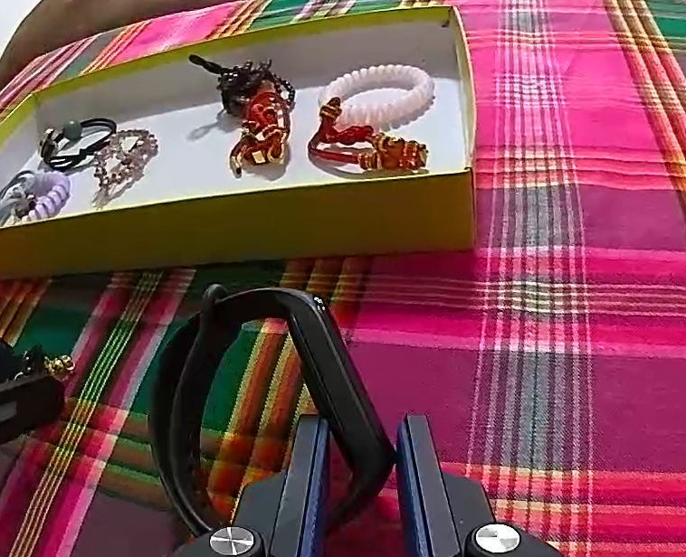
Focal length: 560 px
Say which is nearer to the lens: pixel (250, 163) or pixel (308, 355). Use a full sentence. For pixel (250, 163) versus pixel (308, 355), closer to the camera is pixel (308, 355).
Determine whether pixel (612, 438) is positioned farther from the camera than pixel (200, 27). no
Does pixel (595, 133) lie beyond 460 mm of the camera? no
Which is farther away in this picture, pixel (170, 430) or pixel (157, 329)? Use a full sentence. For pixel (170, 430) versus pixel (157, 329), the deeper object is pixel (157, 329).
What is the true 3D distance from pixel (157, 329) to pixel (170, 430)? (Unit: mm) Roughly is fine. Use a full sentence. Pixel (157, 329) and pixel (170, 430) sit about 68 mm from each other.
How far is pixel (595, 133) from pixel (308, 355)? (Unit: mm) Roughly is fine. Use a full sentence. The distance from pixel (595, 133) to pixel (308, 355) is 167 mm.
